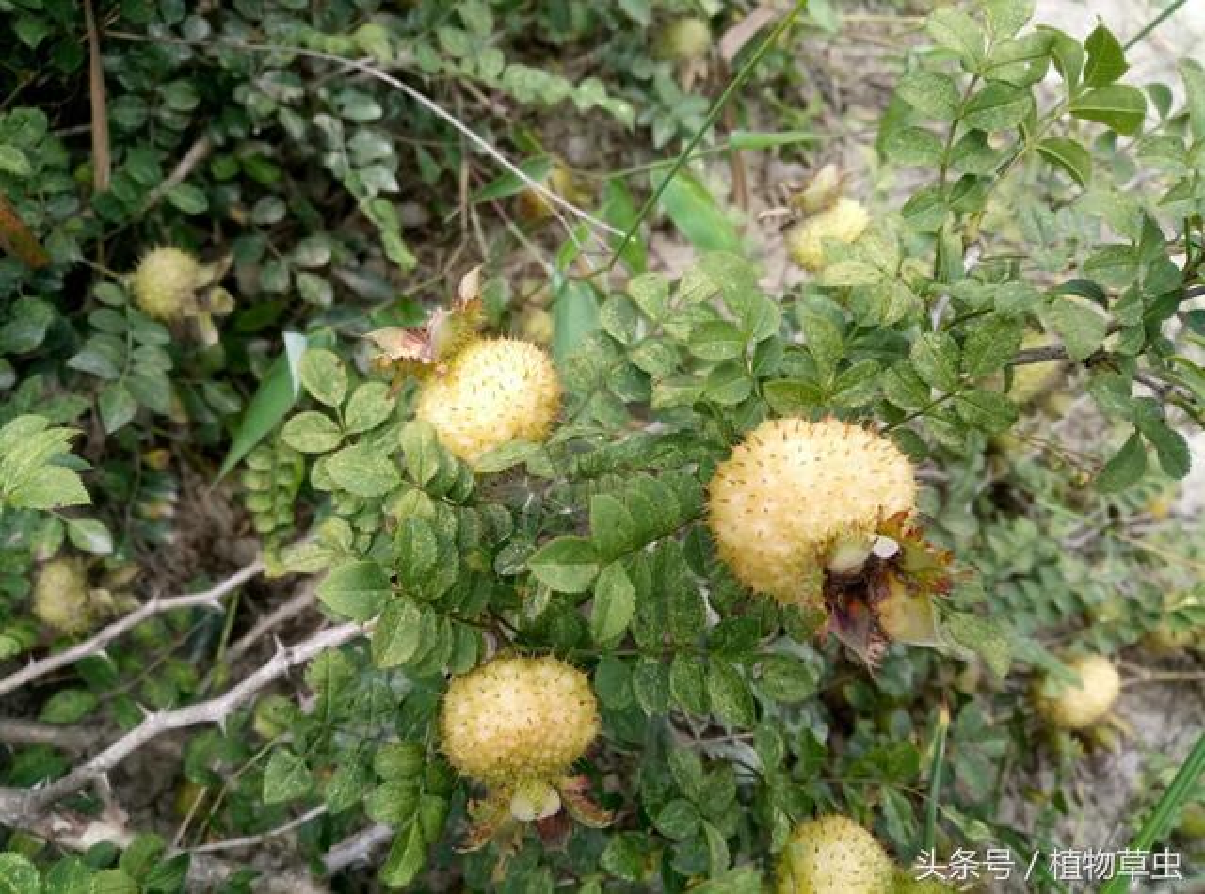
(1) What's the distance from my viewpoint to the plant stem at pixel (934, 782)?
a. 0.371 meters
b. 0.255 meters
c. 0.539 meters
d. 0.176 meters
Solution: a
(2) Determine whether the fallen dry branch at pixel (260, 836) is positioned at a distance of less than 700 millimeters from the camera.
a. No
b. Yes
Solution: b
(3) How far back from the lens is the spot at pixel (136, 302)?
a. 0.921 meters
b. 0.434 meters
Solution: b
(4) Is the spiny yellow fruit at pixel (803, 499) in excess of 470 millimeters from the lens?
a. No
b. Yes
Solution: a
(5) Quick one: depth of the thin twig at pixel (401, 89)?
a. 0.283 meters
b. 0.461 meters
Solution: b
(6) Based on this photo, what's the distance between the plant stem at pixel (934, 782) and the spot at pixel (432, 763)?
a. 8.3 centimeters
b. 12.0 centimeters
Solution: b
